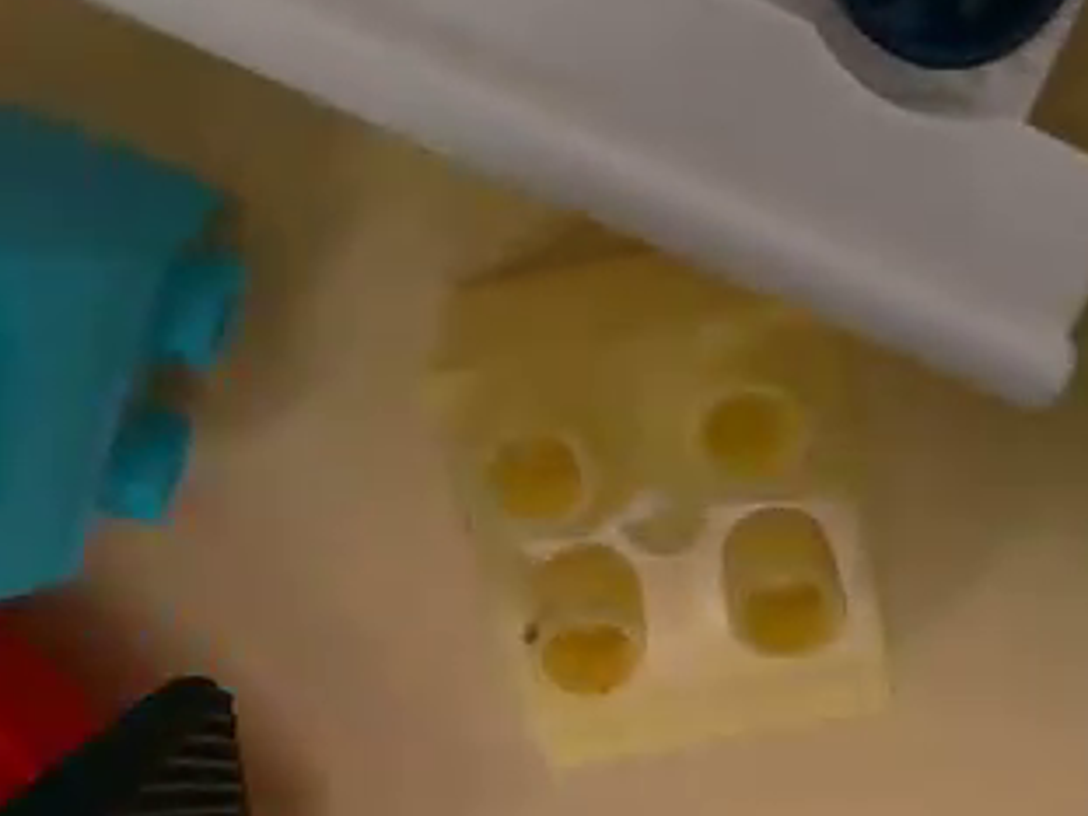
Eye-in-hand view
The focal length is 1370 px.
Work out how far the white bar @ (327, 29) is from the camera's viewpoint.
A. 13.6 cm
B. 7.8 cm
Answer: B.
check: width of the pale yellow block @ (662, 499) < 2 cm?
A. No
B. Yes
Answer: A.
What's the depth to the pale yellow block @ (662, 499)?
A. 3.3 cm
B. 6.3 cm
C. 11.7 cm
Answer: C.
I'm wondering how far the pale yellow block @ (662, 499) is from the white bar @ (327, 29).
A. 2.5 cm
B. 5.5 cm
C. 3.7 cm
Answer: B.
